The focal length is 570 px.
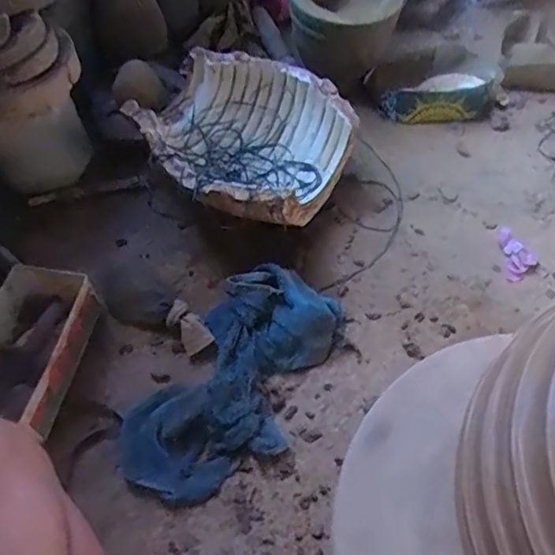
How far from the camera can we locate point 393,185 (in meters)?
1.041

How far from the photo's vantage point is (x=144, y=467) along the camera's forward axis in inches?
30.31

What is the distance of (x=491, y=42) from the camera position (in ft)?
4.242

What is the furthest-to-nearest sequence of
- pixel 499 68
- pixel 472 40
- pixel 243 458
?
1. pixel 472 40
2. pixel 499 68
3. pixel 243 458

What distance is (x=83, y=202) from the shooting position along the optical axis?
1051 mm

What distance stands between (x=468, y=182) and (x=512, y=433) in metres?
0.813

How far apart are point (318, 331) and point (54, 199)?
1.832ft

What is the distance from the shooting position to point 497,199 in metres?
1.036

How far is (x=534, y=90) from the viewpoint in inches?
46.31

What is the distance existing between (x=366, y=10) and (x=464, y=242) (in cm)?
46.5

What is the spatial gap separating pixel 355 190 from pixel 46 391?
60.7cm

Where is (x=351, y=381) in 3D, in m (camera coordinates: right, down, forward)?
(0.110, 0.156, 0.842)

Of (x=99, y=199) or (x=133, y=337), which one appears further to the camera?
(x=99, y=199)

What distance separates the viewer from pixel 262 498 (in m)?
0.759

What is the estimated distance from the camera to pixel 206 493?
2.495 feet

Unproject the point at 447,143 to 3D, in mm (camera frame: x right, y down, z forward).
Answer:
(329, -260, 1095)

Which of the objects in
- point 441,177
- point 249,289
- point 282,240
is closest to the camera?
point 249,289

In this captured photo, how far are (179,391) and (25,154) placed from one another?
0.535m

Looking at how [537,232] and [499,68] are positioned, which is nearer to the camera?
[537,232]

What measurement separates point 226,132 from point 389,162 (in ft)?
1.012

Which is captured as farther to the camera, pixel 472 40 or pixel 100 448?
pixel 472 40

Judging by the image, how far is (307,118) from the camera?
39.38 inches

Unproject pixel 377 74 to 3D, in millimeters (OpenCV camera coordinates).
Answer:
(201, -410, 1141)
